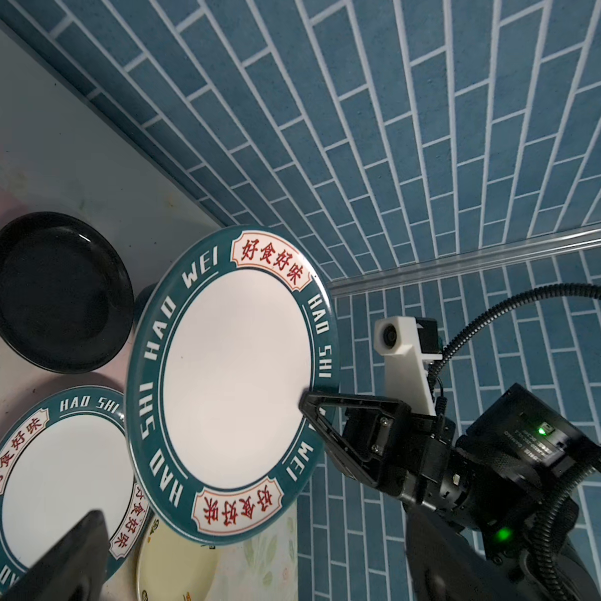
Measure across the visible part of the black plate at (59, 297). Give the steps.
Real size ≈ 14.2 cm
Edge pixels: (7, 343), (108, 242)
Size in pixels = sqrt((108 - 7)^2 + (343 - 242)^2) = 143 px
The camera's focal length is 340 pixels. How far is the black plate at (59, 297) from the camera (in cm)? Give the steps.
Distance from the camera = focal length * real size / size in pixels = 340 * 14.2 / 143 = 33.8 cm
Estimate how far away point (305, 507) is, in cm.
80.7
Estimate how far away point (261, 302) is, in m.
0.21
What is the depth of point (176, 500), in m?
0.16
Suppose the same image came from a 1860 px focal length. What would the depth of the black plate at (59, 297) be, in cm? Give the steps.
Distance from the camera = focal length * real size / size in pixels = 1860 * 14.2 / 143 = 184.7 cm
